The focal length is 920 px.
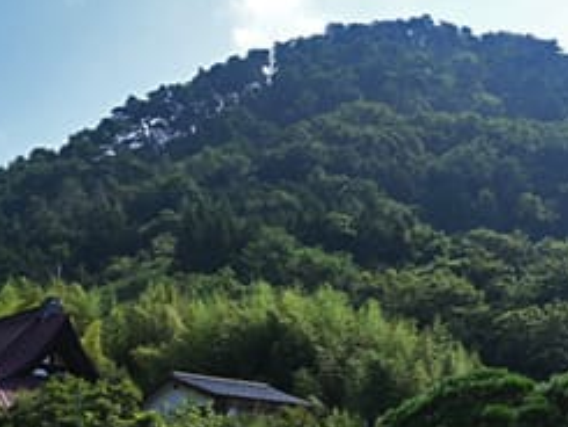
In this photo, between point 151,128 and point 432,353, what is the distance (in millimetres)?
41104

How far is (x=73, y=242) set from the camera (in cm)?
3732

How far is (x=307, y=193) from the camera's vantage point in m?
46.8

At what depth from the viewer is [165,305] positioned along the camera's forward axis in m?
26.2

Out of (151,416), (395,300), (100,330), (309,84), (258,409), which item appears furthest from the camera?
(309,84)

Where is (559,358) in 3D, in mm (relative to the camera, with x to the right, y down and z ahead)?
(8904, 4663, 29166)

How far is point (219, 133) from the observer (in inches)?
2435

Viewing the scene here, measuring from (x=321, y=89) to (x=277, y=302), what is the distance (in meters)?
44.8

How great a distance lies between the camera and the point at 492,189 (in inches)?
2070

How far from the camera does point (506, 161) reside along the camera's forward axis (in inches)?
2162

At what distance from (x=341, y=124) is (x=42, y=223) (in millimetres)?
26158

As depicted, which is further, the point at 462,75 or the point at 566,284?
the point at 462,75

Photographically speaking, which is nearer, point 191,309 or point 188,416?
point 188,416

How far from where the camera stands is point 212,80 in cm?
7256

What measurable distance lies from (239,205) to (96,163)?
960cm

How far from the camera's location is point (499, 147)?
57.5 meters

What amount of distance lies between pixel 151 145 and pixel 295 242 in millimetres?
23570

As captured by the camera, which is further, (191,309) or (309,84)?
(309,84)

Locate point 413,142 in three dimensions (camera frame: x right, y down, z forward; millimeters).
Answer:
(8015, -4304, 57226)

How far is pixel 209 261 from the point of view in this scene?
121 ft

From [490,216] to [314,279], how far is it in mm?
18411

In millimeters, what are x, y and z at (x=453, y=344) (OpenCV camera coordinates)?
(5036, 3891, 27025)

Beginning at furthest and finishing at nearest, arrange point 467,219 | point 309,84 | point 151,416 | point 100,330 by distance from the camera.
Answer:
1. point 309,84
2. point 467,219
3. point 100,330
4. point 151,416
